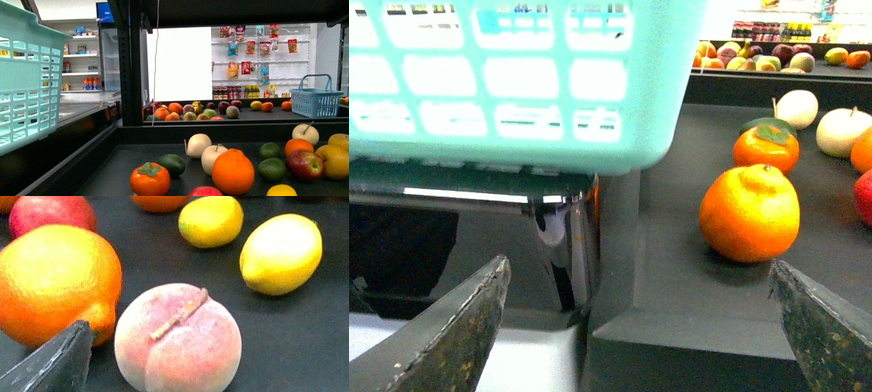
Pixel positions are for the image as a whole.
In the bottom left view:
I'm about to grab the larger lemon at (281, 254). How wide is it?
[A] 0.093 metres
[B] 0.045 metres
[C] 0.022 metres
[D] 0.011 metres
A
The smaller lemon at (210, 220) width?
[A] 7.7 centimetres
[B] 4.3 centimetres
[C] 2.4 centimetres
A
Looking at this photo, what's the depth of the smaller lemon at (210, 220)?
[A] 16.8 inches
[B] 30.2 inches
A
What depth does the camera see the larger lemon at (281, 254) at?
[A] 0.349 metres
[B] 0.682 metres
A
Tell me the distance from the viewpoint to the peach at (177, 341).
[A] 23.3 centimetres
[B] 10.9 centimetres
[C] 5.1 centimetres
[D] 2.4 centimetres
A
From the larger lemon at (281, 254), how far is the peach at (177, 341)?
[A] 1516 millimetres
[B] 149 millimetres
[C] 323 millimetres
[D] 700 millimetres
B
